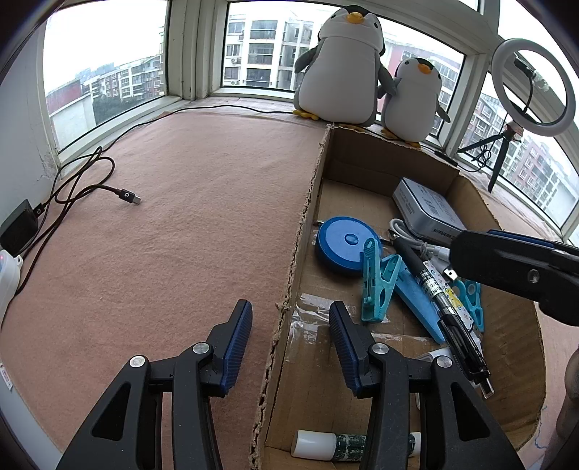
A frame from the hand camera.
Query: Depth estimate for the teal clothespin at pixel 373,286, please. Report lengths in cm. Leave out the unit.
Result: 12.9
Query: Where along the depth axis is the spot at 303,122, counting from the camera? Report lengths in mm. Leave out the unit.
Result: 388
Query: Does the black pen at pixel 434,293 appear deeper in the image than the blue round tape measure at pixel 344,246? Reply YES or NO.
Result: NO.
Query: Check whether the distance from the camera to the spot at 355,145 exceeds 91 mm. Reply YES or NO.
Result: YES.
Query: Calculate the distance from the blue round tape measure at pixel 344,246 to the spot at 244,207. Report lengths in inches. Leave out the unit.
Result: 3.7
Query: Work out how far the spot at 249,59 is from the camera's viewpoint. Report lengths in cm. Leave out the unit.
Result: 44.7
